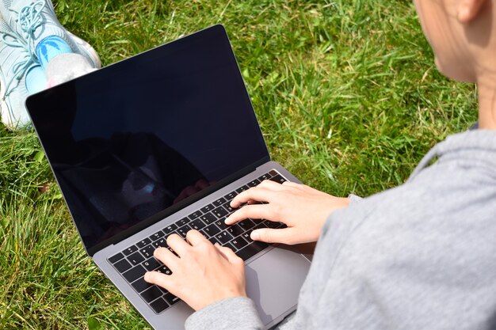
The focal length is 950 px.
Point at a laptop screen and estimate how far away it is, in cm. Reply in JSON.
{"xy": [147, 132], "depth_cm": 134.3}
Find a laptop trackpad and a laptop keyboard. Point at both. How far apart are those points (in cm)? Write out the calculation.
Laptop trackpad: at (276, 282), depth ≈ 129.1 cm
Laptop keyboard: at (197, 221), depth ≈ 135.1 cm
Gap in the image plane ≈ 13.4 cm
Depth gap = 135.1 − 129.1 = 6.0 cm
Distance = √(gap in the image plane² + depth gap²) = √(13.4² + 6.0²) = 14.7 cm
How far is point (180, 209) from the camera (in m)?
1.373
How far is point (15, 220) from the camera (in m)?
1.586
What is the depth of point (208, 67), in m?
1.385
